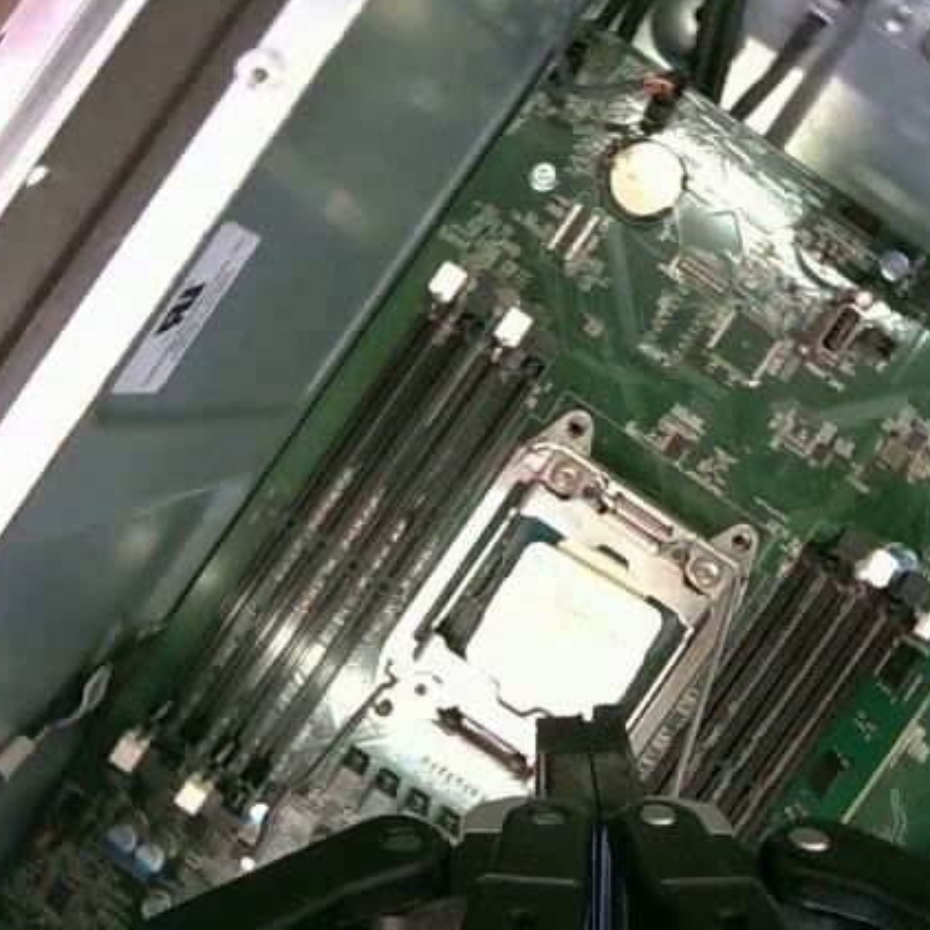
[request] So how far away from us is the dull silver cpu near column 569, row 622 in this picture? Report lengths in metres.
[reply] Approx. 0.233 m.
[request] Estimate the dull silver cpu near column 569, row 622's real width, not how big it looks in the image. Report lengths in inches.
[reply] Approx. 1.7 in.
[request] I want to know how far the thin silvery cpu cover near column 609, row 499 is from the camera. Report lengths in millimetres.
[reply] Approx. 236 mm.
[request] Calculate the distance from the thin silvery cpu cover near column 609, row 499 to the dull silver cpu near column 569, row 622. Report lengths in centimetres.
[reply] Approx. 3.4 cm.
